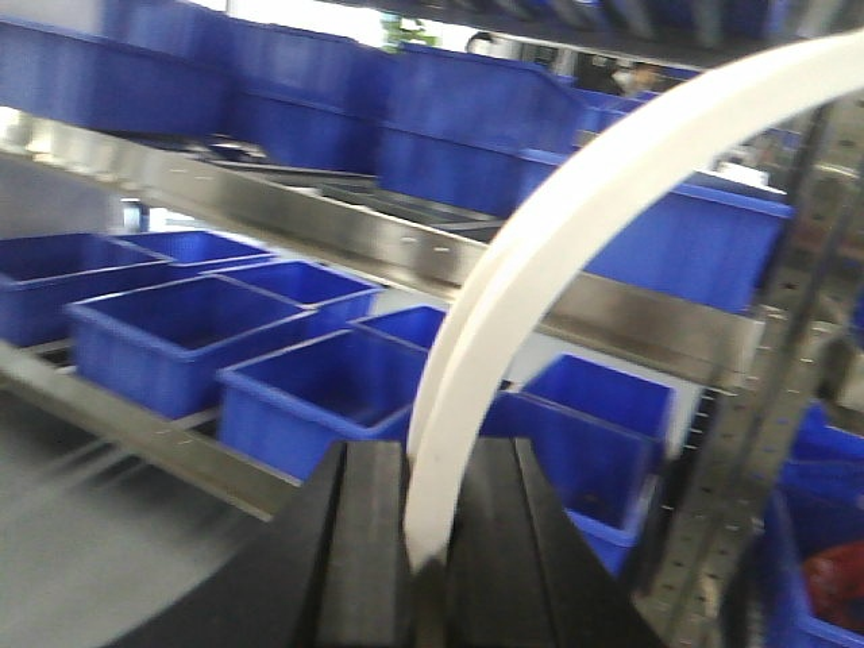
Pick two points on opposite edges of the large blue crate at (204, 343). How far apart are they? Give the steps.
True size ~ 57.1 cm
Edges: (79, 370), (317, 320)
Apparent size = sqrt((317 - 79)**2 + (370 - 320)**2) = 243 px
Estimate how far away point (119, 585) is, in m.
1.508
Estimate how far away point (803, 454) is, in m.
1.630
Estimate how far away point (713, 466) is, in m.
1.093
